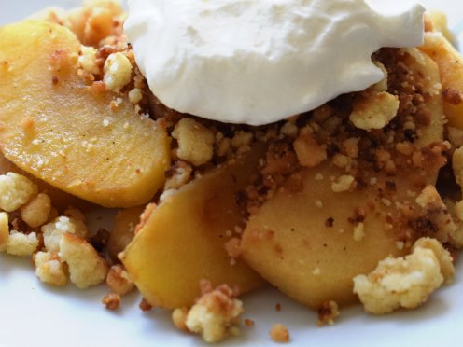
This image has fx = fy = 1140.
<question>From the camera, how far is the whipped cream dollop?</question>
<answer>Around 25.1 centimeters</answer>
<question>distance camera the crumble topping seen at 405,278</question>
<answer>Around 23.4 centimeters</answer>
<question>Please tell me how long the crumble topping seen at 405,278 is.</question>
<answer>Around 2.0 centimeters</answer>
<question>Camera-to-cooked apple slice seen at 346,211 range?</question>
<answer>Around 24.6 centimeters</answer>
